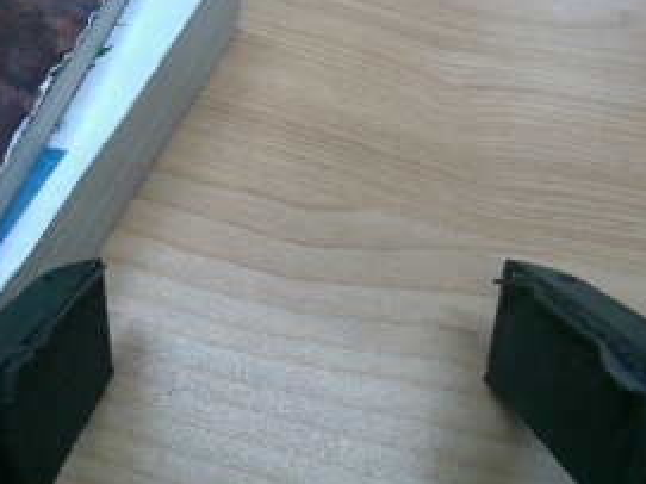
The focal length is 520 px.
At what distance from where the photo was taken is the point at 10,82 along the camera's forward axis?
3.91 inches

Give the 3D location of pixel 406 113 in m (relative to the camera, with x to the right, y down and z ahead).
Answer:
(0.021, -0.033, 0.139)

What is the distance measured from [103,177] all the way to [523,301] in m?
0.080

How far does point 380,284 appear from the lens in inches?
4.44

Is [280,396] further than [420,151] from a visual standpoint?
No

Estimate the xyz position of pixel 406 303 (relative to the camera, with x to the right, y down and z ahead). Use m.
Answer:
(0.017, 0.013, 0.111)

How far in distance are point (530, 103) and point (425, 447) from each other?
3.76 inches

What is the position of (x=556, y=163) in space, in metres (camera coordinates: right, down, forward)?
(0.056, -0.019, 0.135)

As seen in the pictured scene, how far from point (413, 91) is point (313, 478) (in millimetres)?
101

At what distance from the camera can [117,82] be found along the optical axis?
0.108 m

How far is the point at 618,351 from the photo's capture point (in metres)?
0.066

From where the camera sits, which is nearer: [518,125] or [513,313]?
[513,313]

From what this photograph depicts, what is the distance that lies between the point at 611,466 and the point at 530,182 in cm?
7.9

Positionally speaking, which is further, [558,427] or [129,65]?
[129,65]

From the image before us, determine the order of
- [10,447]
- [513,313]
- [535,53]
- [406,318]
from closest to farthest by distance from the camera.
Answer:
[10,447]
[513,313]
[406,318]
[535,53]

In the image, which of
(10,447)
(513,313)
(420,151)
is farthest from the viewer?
(420,151)

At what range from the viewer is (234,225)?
116 millimetres

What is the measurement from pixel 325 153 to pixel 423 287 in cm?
4.1

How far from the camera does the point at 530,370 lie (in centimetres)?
8.0

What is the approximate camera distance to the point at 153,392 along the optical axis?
95mm

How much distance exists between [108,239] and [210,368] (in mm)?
38

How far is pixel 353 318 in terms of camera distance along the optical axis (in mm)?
108

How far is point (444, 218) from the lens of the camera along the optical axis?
123 mm
